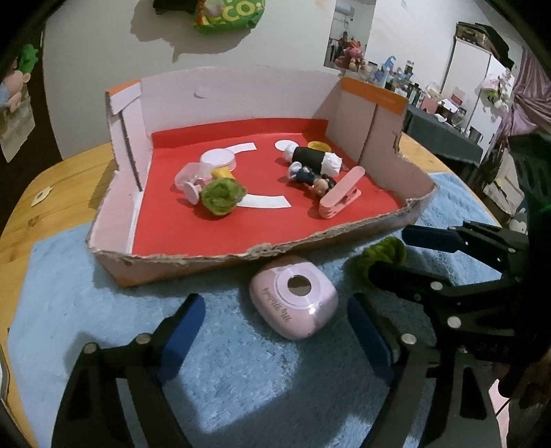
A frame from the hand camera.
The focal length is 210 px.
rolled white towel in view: NO.
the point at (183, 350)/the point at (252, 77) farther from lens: The point at (252, 77).
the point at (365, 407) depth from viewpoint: 8.9 centimetres.
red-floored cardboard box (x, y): (179, 261)
